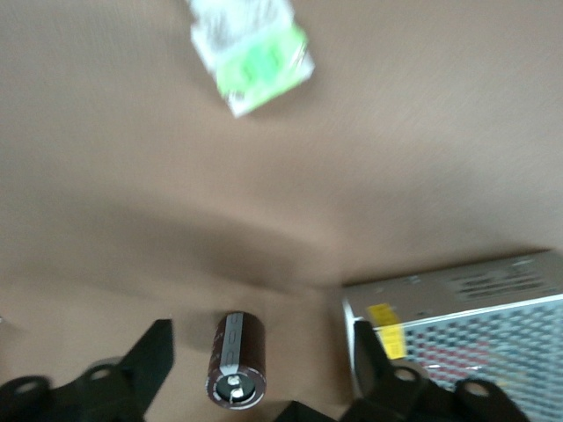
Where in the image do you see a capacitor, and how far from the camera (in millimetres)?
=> (236, 358), 169 millimeters
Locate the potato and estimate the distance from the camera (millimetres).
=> Potato not visible.
